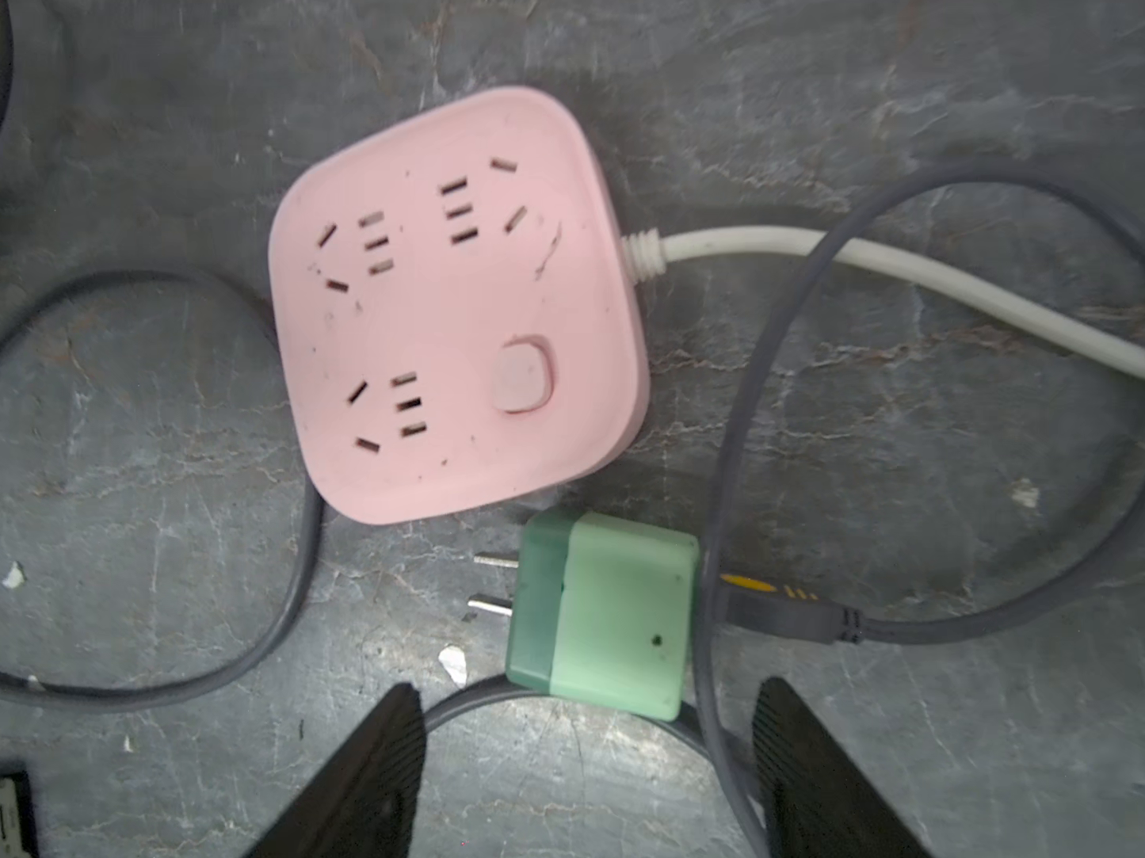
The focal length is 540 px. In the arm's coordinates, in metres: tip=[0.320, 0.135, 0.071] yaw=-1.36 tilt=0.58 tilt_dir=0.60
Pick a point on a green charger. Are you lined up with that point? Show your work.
Green charger: at (601, 622)
Spot straight below the gripper: (615, 651)
Gap right in the picture ≈ -0.004 m
Gap up in the picture ≈ 0.007 m
Picture right, in the arm's axes = (cos(yaw), sin(yaw)) = (cos(-1.36), sin(-1.36)) = (0.209, -0.978)
Picture up, in the arm's axes = (-sin(yaw), cos(yaw)) = (0.978, 0.209)
Move = gap right · picture right + gap up · picture up = -0.004 · (0.209, -0.978) + 0.007 · (0.978, 0.209) = (0.006, 0.005) m
Goal = tip + move = (0.320, 0.135) + (0.006, 0.005) = (0.326, 0.140) m
Length of the move = √(0.006² + 0.005²) = 0.008 m
Lined up (within 0.02 m)? 0.008 < 0.02, so yes
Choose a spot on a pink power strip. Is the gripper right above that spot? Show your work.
Pink power strip: at (457, 305)
Spot straight below the gripper: (615, 651)
Gap right in the picture ≈ -0.039 m
Gap up in the picture ≈ 0.079 m
Picture right, in the arm's axes = (cos(yaw), sin(yaw)) = (cos(-1.36), sin(-1.36)) = (0.209, -0.978)
Picture up, in the arm's axes = (-sin(yaw), cos(yaw)) = (0.978, 0.209)
Move = gap right · picture right + gap up · picture up = -0.039 · (0.209, -0.978) + 0.079 · (0.978, 0.209) = (0.069, 0.055) m
Goal = tip + move = (0.320, 0.135) + (0.069, 0.055) = (0.389, 0.190) m
Length of the move = √(0.069² + 0.055²) = 0.088 m
Lined up (within 0.02 m)? 0.088 ≥ 0.02, so no
